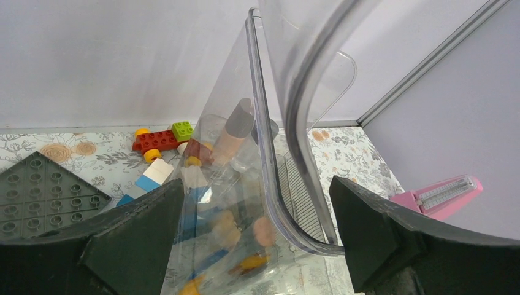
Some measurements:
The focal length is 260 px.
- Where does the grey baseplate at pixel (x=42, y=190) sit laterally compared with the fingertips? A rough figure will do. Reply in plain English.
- Just about 12 inches to the left.
